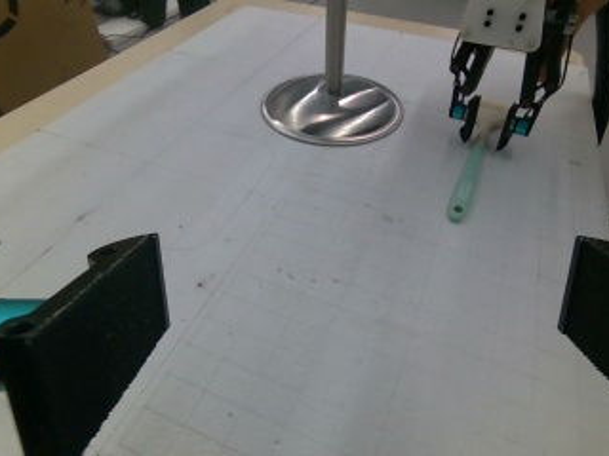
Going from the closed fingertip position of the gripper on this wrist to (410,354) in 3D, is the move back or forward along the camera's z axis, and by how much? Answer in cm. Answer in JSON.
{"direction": "forward", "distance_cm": 12.4}

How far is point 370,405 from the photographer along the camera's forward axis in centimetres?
21.8

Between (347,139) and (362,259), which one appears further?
(347,139)

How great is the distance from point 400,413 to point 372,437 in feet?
0.066

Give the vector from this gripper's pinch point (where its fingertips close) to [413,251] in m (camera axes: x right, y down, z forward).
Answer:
(0.064, 0.010, 0.181)

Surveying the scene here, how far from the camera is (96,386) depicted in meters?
0.071

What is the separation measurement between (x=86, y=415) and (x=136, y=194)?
291 millimetres

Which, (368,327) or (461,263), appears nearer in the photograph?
(368,327)

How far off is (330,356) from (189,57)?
42.7 cm

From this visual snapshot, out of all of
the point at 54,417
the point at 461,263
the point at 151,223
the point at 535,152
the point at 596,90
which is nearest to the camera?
the point at 54,417

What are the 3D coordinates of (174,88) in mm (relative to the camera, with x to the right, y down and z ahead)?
(-143, -154, 461)

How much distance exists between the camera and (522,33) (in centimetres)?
29.2

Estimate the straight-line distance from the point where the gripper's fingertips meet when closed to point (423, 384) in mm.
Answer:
147

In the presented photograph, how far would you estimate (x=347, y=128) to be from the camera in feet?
1.309

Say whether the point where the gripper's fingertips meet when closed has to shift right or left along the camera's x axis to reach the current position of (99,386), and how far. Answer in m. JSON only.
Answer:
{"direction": "left", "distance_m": 0.050}

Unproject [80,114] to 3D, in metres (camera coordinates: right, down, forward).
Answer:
(-0.224, -0.114, 0.422)

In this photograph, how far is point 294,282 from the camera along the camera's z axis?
27.5 centimetres

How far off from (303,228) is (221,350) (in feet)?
0.357

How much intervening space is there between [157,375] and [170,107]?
29.4 centimetres

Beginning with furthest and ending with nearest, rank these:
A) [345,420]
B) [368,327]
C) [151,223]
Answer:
[151,223] → [368,327] → [345,420]

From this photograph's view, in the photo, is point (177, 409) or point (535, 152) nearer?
point (177, 409)

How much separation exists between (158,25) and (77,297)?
2480 millimetres

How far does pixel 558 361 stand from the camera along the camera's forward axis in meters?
0.233

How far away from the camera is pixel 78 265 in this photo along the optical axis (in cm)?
28.6

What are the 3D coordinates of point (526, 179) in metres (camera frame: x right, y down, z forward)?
(0.194, -0.042, 0.351)

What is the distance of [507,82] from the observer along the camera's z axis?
479 mm

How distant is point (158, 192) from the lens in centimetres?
33.8
